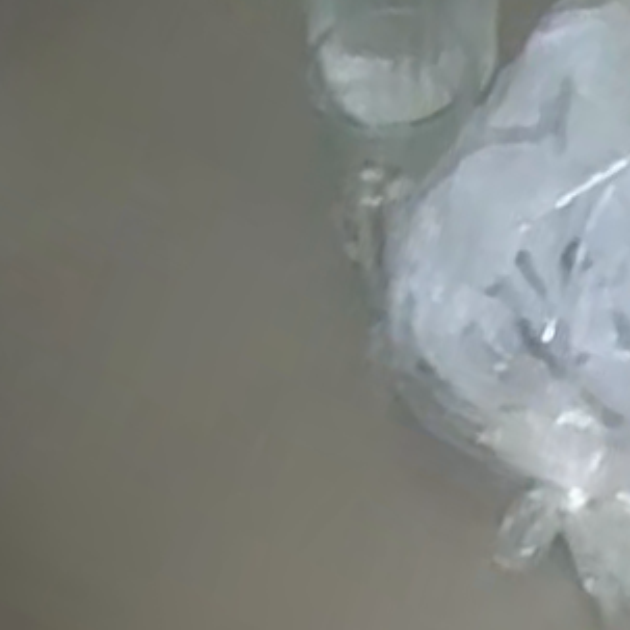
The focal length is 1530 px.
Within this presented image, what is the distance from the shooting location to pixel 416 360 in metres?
0.65

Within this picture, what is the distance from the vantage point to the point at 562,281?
64.1 cm

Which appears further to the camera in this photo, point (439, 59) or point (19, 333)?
point (19, 333)

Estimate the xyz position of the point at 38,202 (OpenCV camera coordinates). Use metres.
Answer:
(-0.206, -0.084, 1.174)

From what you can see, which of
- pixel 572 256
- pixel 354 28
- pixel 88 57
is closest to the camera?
pixel 572 256

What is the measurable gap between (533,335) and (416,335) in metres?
0.05

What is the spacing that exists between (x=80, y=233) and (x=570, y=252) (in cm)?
61.9

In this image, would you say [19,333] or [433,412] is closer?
[433,412]

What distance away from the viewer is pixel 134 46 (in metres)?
1.17

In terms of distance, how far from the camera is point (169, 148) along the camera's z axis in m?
1.18

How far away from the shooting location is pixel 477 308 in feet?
2.13

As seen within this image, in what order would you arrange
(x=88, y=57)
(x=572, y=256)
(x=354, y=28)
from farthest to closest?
1. (x=88, y=57)
2. (x=354, y=28)
3. (x=572, y=256)

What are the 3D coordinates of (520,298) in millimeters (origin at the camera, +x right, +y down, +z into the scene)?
(87, -7, 645)

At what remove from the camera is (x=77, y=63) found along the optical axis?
3.708 ft

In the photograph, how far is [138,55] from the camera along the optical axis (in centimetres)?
117.1

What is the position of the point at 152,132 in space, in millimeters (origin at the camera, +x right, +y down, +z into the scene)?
(-123, -140, 1184)

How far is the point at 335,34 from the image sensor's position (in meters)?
0.73

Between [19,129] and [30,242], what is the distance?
9.0 cm

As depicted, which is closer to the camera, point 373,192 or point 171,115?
point 373,192

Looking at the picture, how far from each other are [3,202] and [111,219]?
0.262 ft

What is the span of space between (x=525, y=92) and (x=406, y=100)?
10.9cm

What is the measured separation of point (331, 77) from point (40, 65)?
0.44 meters

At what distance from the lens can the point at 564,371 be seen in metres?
0.64
